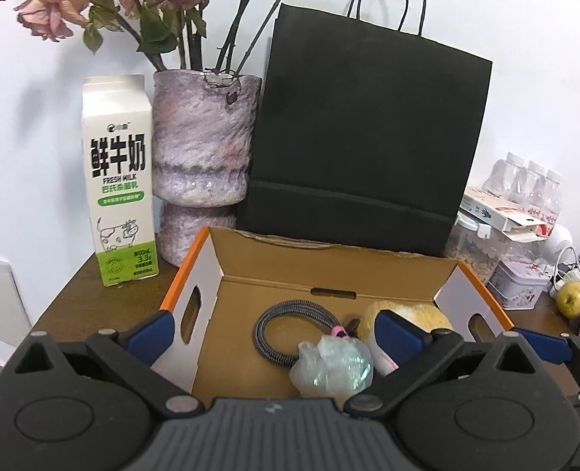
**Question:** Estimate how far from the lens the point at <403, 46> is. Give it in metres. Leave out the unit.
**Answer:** 0.271

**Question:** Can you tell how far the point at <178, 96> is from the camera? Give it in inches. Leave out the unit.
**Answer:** 10.7

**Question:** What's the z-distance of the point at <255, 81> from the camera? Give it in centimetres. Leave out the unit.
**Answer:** 29.3

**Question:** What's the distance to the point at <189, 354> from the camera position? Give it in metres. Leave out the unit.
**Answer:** 0.232

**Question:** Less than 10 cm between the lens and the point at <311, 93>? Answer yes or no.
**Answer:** no

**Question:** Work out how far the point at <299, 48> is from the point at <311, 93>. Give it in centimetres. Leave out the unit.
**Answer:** 4.9

